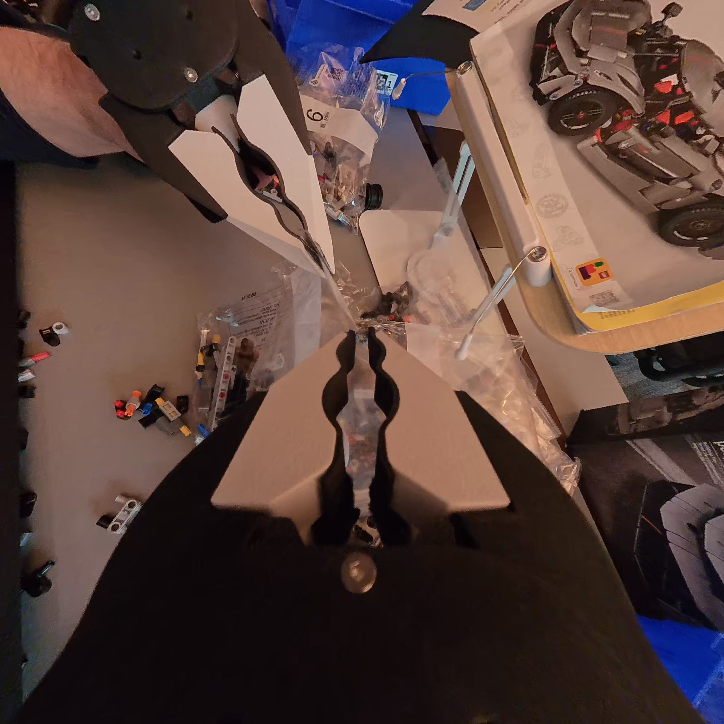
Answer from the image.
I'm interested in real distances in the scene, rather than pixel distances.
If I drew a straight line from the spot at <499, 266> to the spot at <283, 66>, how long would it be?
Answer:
16.0 inches
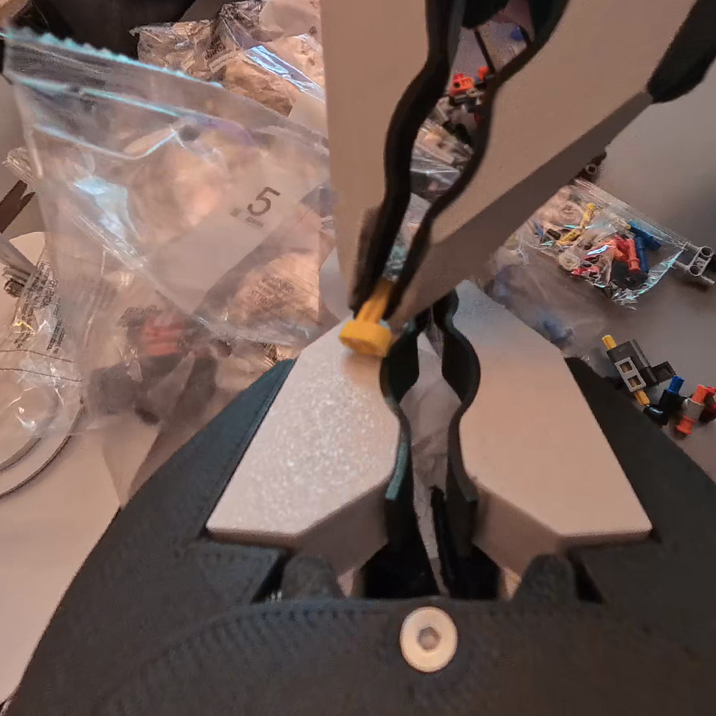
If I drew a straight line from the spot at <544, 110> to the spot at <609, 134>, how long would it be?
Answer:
0.5 inches
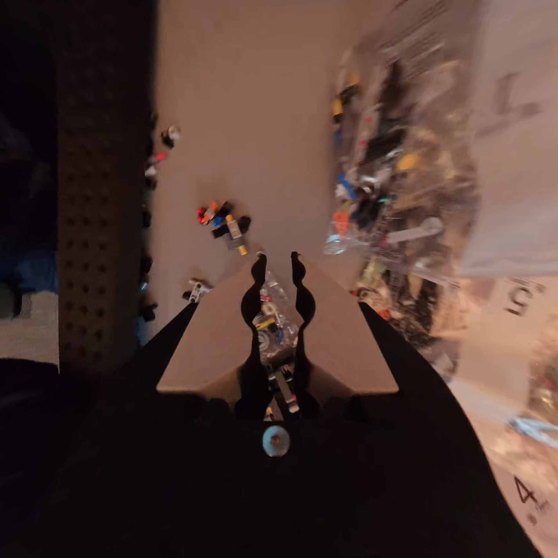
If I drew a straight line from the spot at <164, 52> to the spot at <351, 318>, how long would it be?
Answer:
12.1 inches
